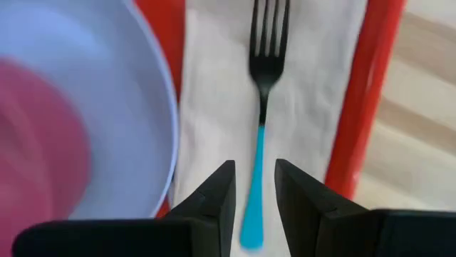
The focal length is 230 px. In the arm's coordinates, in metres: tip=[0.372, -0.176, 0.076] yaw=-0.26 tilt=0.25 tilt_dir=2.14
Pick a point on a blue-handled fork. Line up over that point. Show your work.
Blue-handled fork: at (258, 161)
Where the gripper would land: (264, 135)
Gap right in the image ≈ -0.005 m
Gap up in the image ≈ -0.021 m
Image right, in the arm's axes = (cos(yaw), sin(yaw)) = (cos(-0.26), sin(-0.26)) = (0.966, -0.257)
Image up, in the arm's axes = (-sin(yaw), cos(yaw)) = (0.257, 0.966)
Move = gap right * image right + gap up * image up = -0.005 * (0.966, -0.257) + (-0.021) * (0.257, 0.966) = (-0.010, -0.019) m
Target = tip + move = (0.372, -0.176) + (-0.010, -0.019) = (0.362, -0.195) m
Length of the move = sqrt((-0.010)^2 + (-0.019)^2) = 0.021 m
Already lined up (within 0.02 m)? 0.021 >= 0.02, so no
